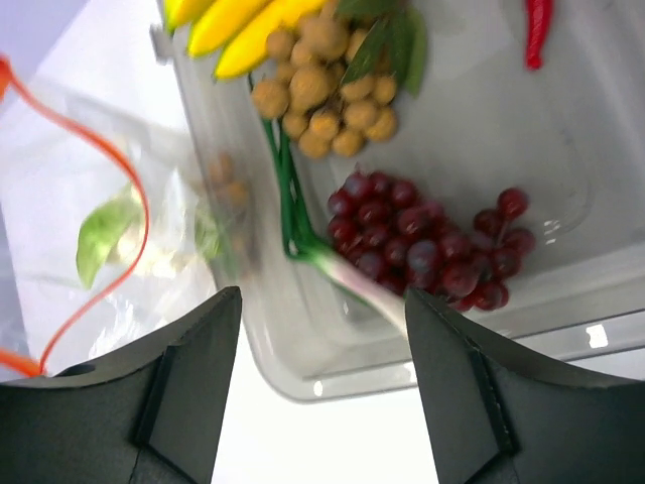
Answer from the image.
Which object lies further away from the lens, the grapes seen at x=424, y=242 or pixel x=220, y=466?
pixel x=220, y=466

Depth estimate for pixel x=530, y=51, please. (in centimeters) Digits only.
26.3

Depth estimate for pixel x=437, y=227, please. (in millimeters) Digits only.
259

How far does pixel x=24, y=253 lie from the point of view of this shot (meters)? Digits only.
0.703

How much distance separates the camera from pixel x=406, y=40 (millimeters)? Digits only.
295

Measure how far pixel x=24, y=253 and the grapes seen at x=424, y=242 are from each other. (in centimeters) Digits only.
75.9

